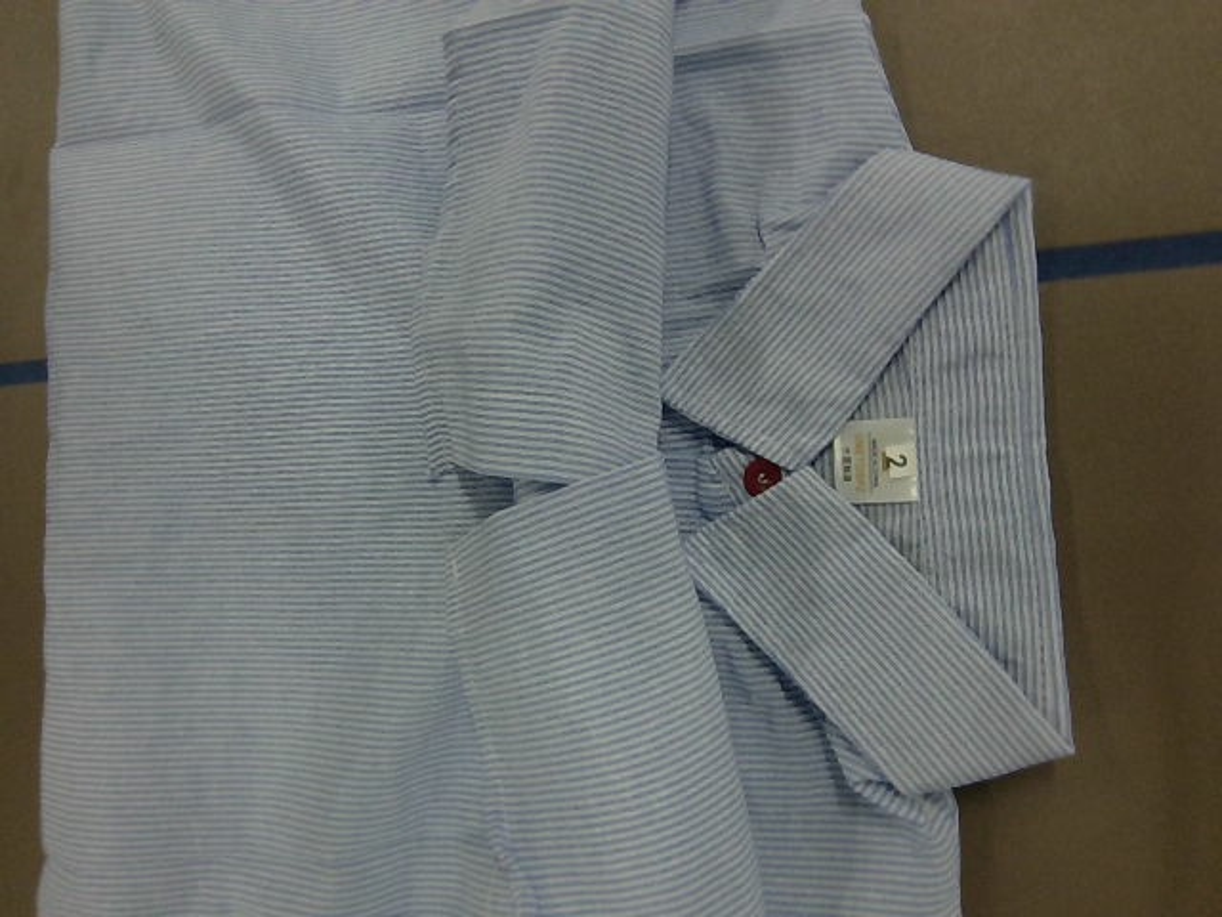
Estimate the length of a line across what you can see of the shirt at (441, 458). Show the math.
Real size ≈ 32.8 cm
Opposite edges: (50, 458), (1043, 458)
Size in the image = 1043 - 50 = 993 px
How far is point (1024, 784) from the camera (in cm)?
24.8
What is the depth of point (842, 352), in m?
0.257
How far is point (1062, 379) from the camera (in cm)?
26.0
